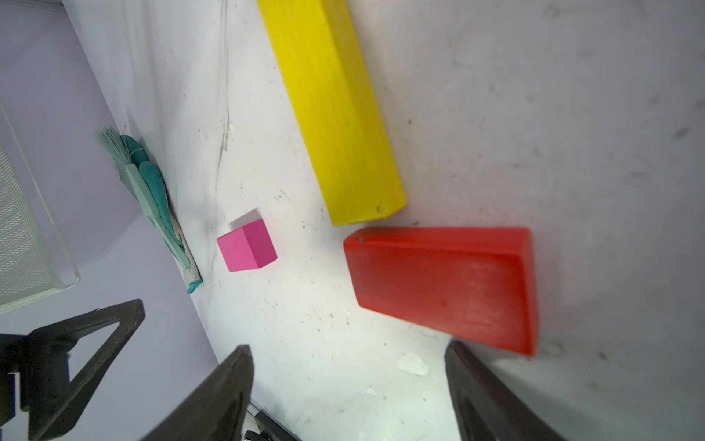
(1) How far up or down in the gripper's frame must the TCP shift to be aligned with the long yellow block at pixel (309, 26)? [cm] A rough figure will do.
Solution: up by 10 cm
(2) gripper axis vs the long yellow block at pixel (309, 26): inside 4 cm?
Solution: no
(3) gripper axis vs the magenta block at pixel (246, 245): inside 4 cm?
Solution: no
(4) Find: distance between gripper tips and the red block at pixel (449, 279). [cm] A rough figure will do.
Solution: 5 cm
